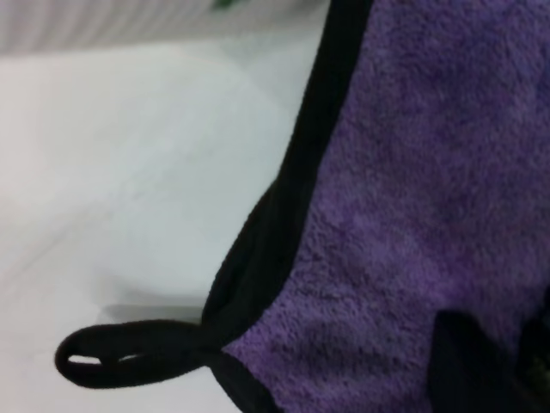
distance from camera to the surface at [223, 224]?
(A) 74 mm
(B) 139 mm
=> (B)
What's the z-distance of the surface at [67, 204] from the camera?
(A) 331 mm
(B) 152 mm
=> (B)
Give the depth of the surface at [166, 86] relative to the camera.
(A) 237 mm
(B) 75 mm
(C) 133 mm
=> (C)
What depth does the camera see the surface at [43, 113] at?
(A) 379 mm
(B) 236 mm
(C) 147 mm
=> (C)
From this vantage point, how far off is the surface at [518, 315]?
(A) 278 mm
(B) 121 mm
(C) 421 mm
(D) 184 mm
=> (B)
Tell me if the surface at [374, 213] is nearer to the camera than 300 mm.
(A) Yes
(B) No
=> (A)
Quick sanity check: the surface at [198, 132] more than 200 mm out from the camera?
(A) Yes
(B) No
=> (B)
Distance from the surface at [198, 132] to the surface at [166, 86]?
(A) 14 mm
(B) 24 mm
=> (A)
